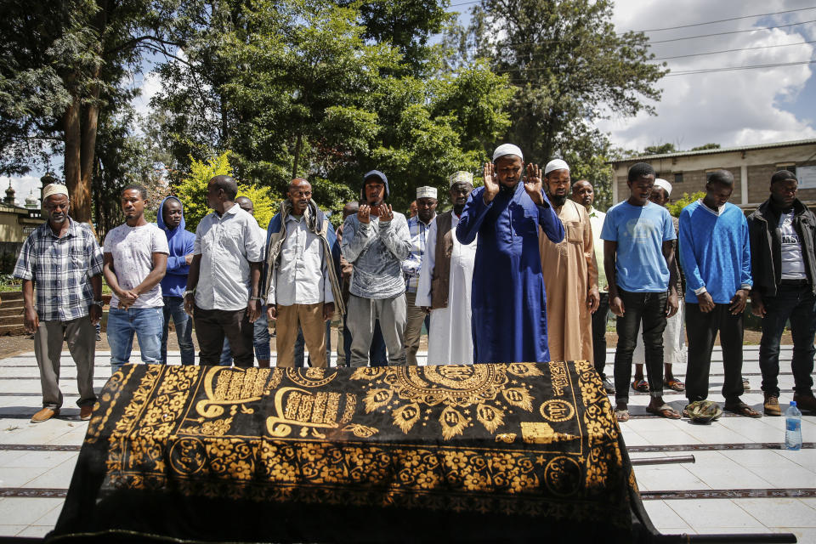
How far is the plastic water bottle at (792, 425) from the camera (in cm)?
348.3
